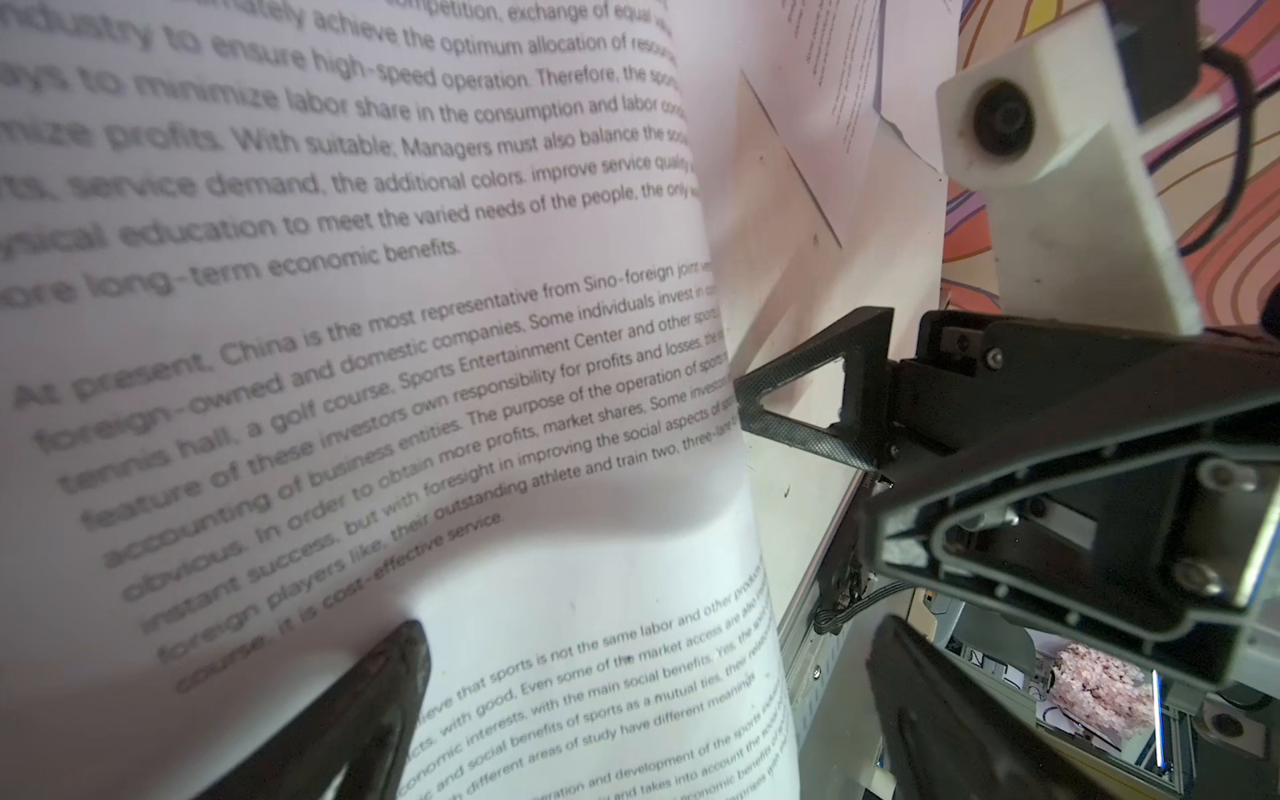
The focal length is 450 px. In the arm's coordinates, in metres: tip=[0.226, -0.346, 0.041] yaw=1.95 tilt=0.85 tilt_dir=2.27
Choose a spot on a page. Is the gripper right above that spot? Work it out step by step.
Page: pixel (371, 390)
Going straight down, the gripper lands at: (546, 583)
Error right in the image: about -0.033 m
Error up in the image: about 0.053 m
Image right, in the arm's axes = (cos(yaw), sin(yaw)) = (cos(1.95), sin(1.95)) = (-0.370, 0.929)
Image up, in the arm's axes = (-sin(yaw), cos(yaw)) = (-0.929, -0.370)
Move = error right * image right + error up * image up = -0.033 * (-0.370, 0.929) + 0.053 * (-0.929, -0.370) = (-0.037, -0.050) m
New position = tip + move = (0.226, -0.346) + (-0.037, -0.050) = (0.189, -0.396) m
Length of the move = sqrt((-0.037)^2 + (-0.050)^2) = 0.062 m
Lined up (within 0.02 m)? 0.062 >= 0.02, so no
